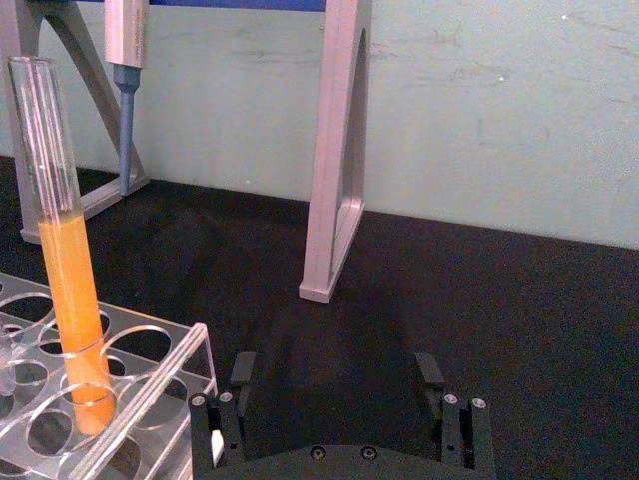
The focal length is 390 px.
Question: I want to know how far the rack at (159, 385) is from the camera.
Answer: That's 16.1 centimetres.

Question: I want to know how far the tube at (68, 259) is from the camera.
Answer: That's 17.3 centimetres.

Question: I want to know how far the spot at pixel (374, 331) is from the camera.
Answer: That's 29.1 centimetres.

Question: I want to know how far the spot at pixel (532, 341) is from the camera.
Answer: That's 28.5 centimetres.

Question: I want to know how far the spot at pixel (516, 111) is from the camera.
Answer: That's 37.0 centimetres.

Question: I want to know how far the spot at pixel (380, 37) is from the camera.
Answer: That's 36.9 centimetres.

